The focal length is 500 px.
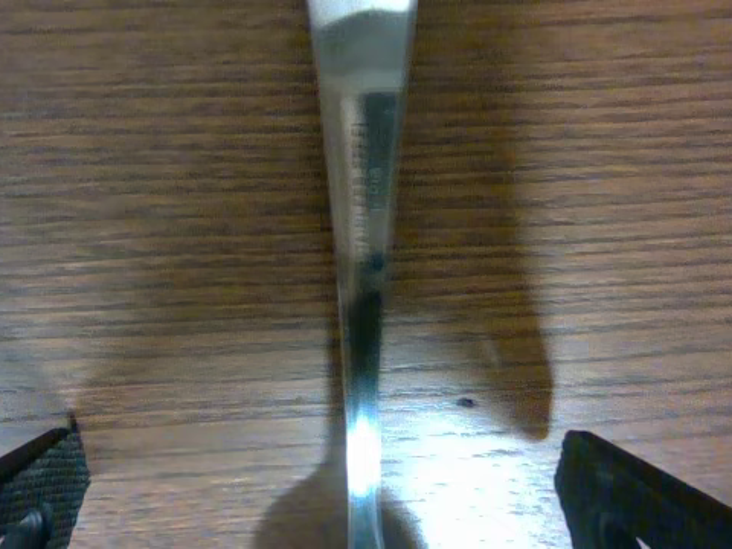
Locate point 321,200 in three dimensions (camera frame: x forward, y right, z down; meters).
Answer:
(0.086, -0.008, -0.013)

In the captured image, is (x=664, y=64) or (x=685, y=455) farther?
(x=685, y=455)

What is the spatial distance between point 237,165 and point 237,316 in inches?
1.08

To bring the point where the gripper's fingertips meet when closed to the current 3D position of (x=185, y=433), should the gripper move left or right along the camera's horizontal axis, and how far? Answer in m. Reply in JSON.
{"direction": "left", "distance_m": 0.026}

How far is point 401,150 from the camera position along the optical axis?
86 millimetres

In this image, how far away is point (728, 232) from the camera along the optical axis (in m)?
0.100

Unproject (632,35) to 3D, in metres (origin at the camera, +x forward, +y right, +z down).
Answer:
(0.086, 0.044, -0.040)

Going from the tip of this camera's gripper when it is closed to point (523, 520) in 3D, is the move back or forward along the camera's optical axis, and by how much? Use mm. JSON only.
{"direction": "forward", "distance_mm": 19}

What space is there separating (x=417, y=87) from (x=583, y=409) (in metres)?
0.073

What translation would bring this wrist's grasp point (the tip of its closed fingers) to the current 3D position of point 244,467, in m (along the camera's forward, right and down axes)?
(0.005, -0.015, 0.005)

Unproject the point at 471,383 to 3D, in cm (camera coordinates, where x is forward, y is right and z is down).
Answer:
(10.1, 2.1, 2.2)

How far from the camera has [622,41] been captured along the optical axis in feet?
0.282

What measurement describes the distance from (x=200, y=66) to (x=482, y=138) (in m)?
0.049

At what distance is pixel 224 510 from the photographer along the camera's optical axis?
10.1 centimetres

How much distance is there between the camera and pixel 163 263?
3.34 inches

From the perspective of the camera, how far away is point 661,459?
0.372 feet

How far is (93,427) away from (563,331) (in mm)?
94

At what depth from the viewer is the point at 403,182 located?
87mm

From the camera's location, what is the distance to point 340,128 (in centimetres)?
8.2

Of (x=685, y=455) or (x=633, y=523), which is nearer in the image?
(x=633, y=523)

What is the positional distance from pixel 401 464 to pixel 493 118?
70mm

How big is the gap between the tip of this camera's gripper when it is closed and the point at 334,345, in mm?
21

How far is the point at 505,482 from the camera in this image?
109mm

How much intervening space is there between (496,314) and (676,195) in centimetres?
3.9
